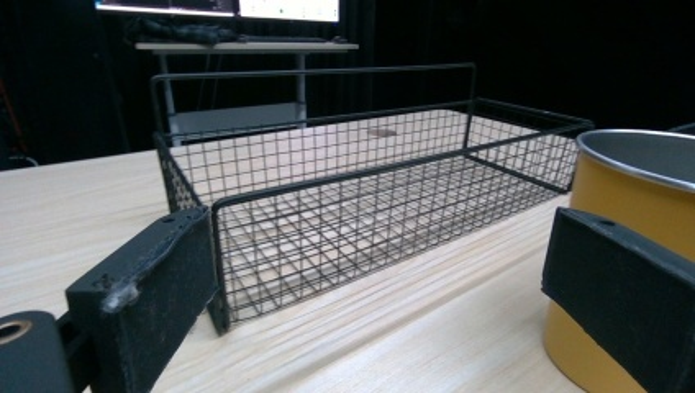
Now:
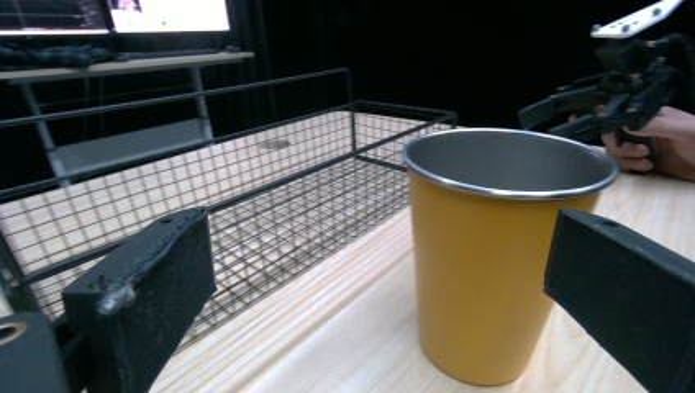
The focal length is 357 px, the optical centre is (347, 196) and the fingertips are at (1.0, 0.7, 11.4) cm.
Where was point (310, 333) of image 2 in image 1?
[426, 312]
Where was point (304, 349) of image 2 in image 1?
[419, 326]
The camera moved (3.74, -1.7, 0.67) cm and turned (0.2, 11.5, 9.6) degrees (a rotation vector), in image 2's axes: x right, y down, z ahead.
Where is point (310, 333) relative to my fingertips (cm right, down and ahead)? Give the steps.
Same point in image 1: (426, 312)
Lens distortion: small
Corrected for the turn = (426, 312) rotated by (-0.2, -11.5, -9.6) degrees = (371, 302)
Disparity in x = 371 - 310 = 61 px
Pixels from centre = 371 - 347 = 24 px
Depth = (focal length · move right - pixels from centre · move ahead) / disparity = (357 · 3.74 - 24 · 0.67) / 61 = (1335.18 - 16.08) / 61 = 1319.1 / 61 = 21.6 cm
Right of the camera = (x - centre x) · depth / focal length = (310 - 347) · 21.6 / 357 = -2.2 cm
Down from the camera = (y - centre y) · depth / focal length = (333 - 196) · 21.6 / 357 = 8.3 cm
Offset = (right, down, depth) - fingertips = (-2.2, 8.3, 21.6) - (1.0, 0.7, 11.4) = (-3.2, 7.6, 10.2) cm
Between the fingers? no
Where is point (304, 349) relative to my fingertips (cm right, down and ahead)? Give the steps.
Same point in image 1: (419, 326)
Lens distortion: small
Corrected for the turn = (419, 326) rotated by (-0.2, -11.5, -9.6) degrees = (367, 316)
Disparity in x = 367 - 304 = 63 px
Pixels from centre = 367 - 347 = 20 px
Depth = (focal length · move right - pixels from centre · move ahead) / disparity = (357 · 3.74 - 20 · 0.67) / 63 = (1335.18 - 13.4) / 63 = 1321.78 / 63 = 21.0 cm
Right of the camera = (x - centre x) · depth / focal length = (304 - 347) · 21.0 / 357 = -2.5 cm
Down from the camera = (y - centre y) · depth / focal length = (349 - 196) · 21.0 / 357 = 9.0 cm
Offset = (right, down, depth) - fingertips = (-2.5, 9.0, 21.0) - (1.0, 0.7, 11.4) = (-3.5, 8.3, 9.6) cm
Between the fingers? no
